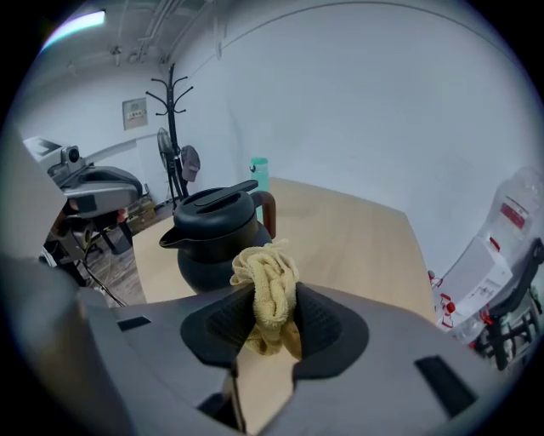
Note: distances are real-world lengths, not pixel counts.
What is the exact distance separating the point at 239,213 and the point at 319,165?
87.2cm

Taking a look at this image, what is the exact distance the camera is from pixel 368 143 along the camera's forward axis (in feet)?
1.96

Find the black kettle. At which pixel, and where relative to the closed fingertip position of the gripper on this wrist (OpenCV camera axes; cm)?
(213, 243), offset (-4.9, -3.1, 0.6)

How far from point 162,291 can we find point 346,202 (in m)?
0.87

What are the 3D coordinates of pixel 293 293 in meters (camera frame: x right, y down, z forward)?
(0.016, 0.060, 0.096)

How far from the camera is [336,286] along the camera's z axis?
0.27 meters

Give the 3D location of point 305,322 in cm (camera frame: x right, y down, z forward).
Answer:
(2.3, 7.7, 8.1)

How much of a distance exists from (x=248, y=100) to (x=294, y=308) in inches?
54.34

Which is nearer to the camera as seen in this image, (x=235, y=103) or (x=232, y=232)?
(x=232, y=232)

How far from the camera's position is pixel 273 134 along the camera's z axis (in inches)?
36.33

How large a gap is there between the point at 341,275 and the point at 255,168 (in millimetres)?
414

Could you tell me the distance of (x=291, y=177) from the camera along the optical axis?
100.4 centimetres

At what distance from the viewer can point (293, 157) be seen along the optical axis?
0.92 meters

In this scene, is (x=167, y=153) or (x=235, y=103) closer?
(x=167, y=153)

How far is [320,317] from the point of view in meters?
0.07

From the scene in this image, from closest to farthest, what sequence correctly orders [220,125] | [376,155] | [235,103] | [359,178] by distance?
1. [376,155]
2. [359,178]
3. [235,103]
4. [220,125]

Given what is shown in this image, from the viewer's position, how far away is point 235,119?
1050 millimetres

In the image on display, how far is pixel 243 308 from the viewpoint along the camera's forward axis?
0.08m

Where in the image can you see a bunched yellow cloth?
[268,282]
